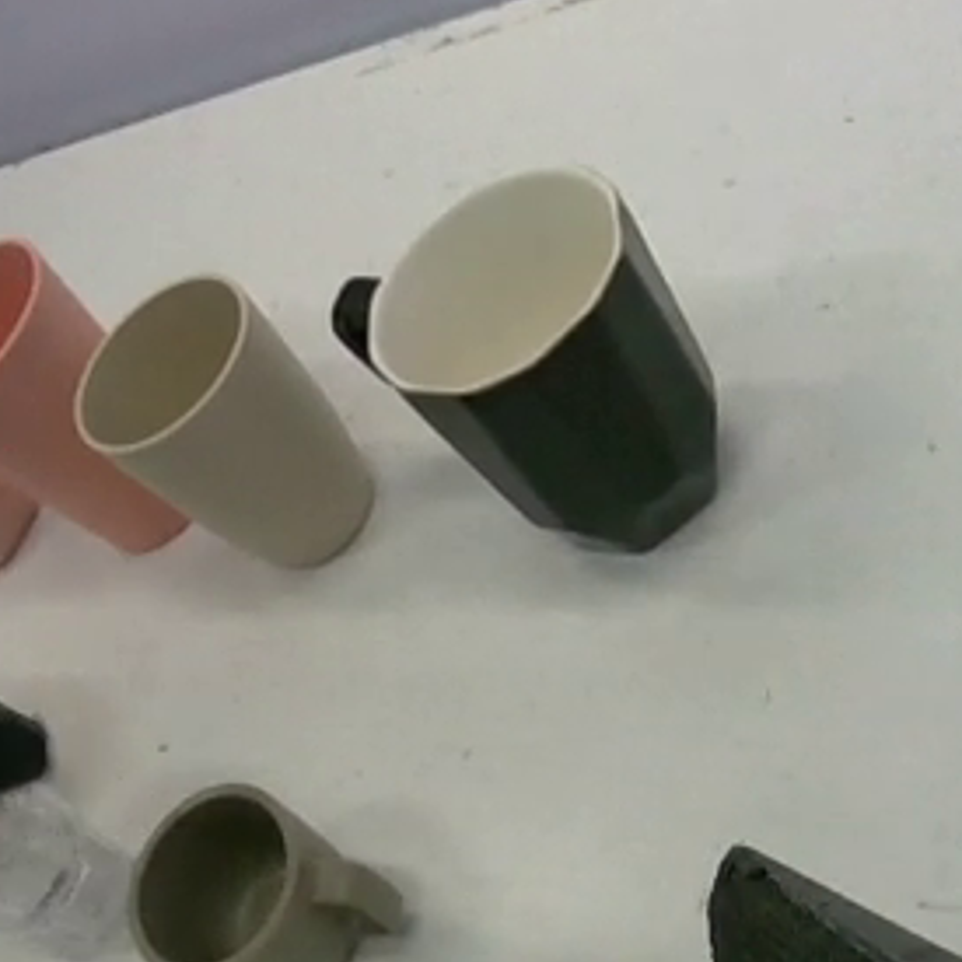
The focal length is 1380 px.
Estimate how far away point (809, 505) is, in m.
0.434
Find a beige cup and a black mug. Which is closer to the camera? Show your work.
Beige cup: at (180, 355), depth: about 52.3 cm
Black mug: at (557, 267), depth: about 40.3 cm
Depths: 40.3 < 52.3
Closer to the camera: black mug
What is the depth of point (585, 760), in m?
0.439
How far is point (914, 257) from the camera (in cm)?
45.4
